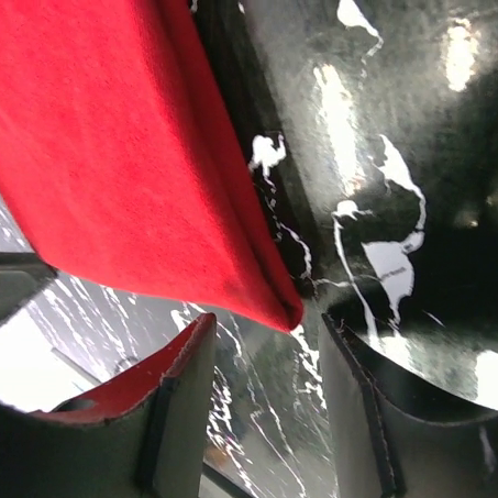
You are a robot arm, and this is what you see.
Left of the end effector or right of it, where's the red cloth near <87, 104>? Left.
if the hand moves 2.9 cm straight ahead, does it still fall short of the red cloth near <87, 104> Yes.
